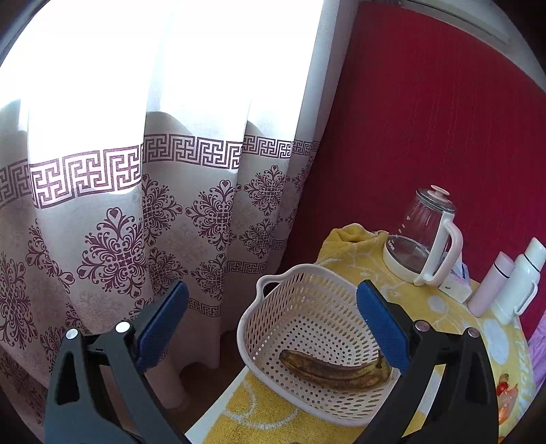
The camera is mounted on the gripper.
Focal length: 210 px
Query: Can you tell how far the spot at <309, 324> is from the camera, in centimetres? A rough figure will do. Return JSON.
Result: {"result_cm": 26}
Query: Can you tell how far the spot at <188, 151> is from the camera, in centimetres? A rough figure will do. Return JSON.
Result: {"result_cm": 33}
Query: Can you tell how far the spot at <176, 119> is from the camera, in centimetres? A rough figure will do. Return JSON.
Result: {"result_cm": 30}
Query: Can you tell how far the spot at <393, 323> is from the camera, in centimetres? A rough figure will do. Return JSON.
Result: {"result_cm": 7}
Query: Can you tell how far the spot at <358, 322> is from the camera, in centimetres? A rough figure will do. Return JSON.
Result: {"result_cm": 23}
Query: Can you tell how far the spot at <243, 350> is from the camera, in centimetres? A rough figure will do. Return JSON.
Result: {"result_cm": 14}
